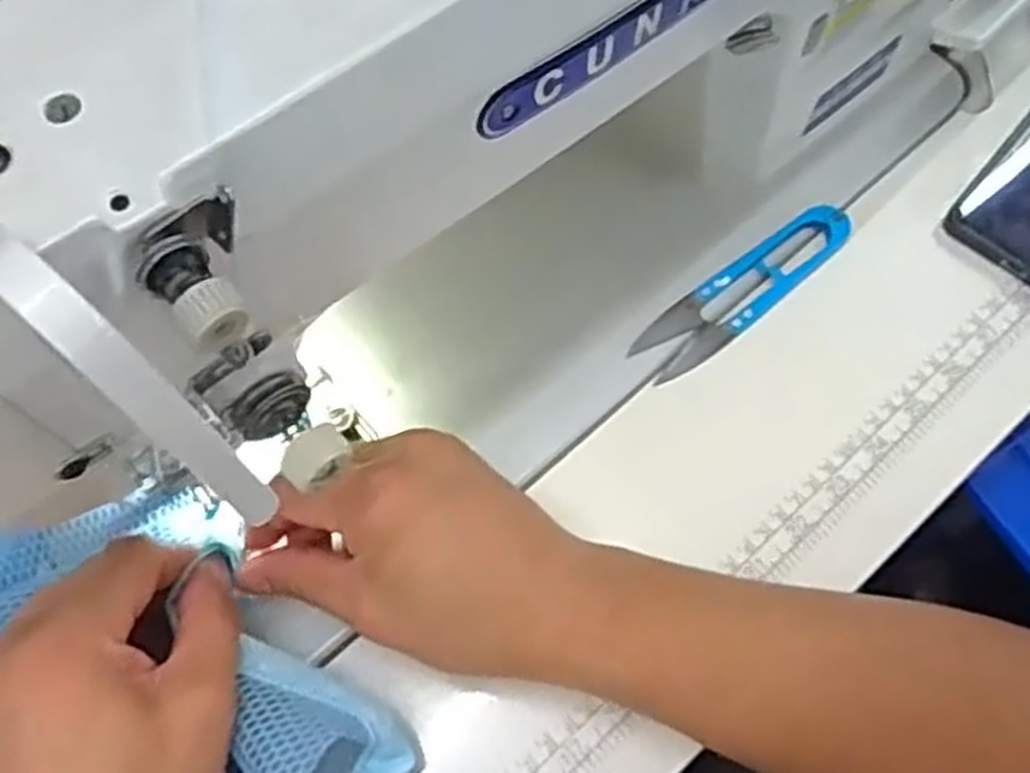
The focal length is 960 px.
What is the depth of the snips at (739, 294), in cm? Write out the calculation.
Edge pixels: (651, 379), (851, 228)
Real size ≈ 11.3 cm
Size in the image = √((851 − 651)² + (379 − 228)²) = 251 px
Depth = focal length × real size ÷ size in the image = 960 × 11.3 ÷ 251 = 43.2 cm
